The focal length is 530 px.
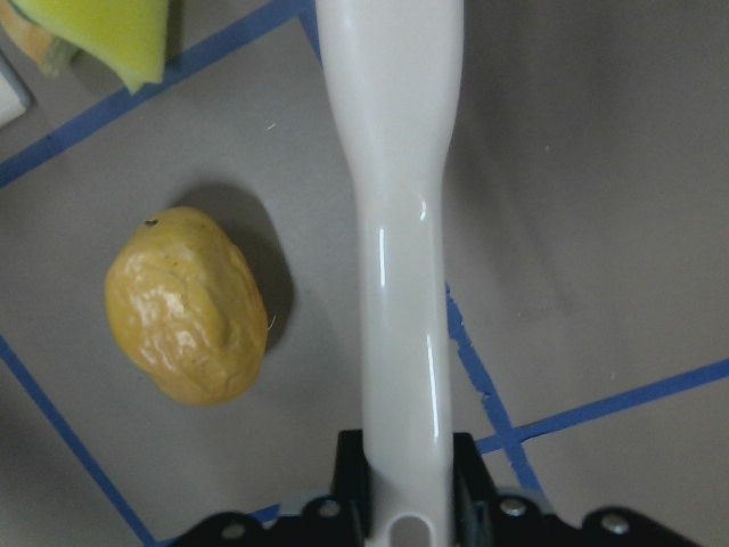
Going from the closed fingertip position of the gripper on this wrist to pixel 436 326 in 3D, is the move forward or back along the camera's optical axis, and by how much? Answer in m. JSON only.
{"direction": "back", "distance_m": 0.027}

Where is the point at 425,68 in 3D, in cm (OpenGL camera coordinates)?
(1.3, 5.0, -13.1)

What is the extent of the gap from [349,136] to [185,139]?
13.6cm

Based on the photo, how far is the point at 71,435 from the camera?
31.0 cm

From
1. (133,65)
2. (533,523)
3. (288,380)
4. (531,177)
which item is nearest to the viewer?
(533,523)

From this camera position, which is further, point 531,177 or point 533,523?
point 531,177

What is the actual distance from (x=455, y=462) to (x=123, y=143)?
0.206 meters

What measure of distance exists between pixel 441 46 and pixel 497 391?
0.623 feet

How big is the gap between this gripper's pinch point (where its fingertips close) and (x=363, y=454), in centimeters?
2.3

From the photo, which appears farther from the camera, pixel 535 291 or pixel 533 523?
pixel 535 291

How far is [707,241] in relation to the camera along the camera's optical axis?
0.235 m

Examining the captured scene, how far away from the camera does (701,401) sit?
262 millimetres

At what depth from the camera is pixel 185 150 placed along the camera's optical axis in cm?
24.4

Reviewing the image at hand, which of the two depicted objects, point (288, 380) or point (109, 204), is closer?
point (109, 204)

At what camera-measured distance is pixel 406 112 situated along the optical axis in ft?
0.430

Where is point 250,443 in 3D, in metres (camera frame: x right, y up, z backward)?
(-0.069, -0.099, -0.299)

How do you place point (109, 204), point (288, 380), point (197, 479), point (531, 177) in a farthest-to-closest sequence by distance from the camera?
point (197, 479), point (288, 380), point (109, 204), point (531, 177)

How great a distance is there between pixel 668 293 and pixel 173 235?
22.3 centimetres

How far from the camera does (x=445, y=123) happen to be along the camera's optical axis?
13.5 cm

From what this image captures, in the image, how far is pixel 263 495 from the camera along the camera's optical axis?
0.312 metres

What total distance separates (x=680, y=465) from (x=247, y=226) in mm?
256

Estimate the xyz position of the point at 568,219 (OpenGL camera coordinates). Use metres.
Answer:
(0.089, 0.023, -0.238)

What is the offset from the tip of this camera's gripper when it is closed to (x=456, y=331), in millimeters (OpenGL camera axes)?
(31, 30, -103)

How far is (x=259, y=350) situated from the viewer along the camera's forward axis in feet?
0.787

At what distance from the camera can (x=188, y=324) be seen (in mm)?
216

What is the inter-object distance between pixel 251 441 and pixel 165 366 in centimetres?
9.7

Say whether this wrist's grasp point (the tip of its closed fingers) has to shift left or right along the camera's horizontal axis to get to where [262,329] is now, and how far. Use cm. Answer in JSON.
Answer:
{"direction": "left", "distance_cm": 6.1}
